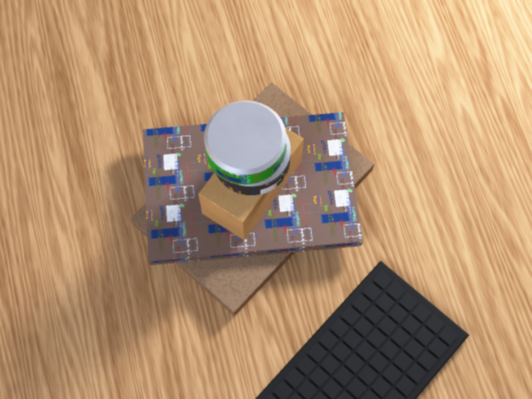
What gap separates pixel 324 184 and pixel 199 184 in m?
0.147

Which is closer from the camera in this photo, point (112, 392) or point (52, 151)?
point (112, 392)

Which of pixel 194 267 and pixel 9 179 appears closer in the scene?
pixel 194 267

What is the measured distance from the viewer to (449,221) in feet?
3.234

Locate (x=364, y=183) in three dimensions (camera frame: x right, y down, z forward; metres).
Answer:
(0.121, -0.020, 1.005)

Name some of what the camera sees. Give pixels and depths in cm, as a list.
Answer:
- can (245, 142): 84.0 cm

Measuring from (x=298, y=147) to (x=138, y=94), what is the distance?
25.2 cm

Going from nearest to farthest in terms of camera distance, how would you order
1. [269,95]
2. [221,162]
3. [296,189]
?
[221,162]
[296,189]
[269,95]

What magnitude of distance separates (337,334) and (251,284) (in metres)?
0.112

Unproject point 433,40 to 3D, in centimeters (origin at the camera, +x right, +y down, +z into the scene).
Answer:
(22.1, -21.0, 108.0)

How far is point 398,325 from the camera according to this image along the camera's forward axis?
92.5 cm

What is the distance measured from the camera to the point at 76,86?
105.7cm

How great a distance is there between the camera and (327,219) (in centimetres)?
94.9

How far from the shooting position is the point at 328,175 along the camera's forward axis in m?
0.970

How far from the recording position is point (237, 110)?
0.853 metres

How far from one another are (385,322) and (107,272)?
0.328m

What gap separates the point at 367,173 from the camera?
999mm

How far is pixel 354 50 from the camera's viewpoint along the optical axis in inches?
42.31
